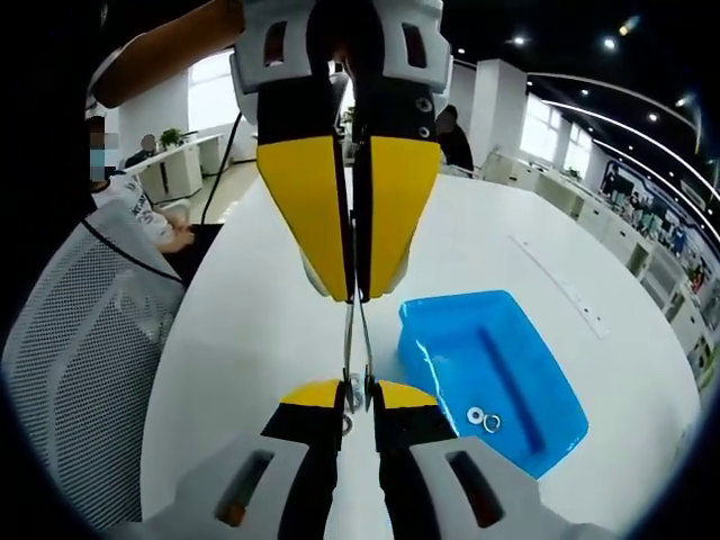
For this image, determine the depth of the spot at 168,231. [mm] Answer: Its depth is about 642 mm.
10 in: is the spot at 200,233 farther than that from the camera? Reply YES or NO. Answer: YES
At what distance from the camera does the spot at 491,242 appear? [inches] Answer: Depth: 16.0 in.
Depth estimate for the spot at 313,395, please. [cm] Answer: Estimated at 8.6 cm.
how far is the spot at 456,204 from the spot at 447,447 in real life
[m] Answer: Around 0.584 m, point to point.
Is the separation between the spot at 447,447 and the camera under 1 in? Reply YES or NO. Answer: NO
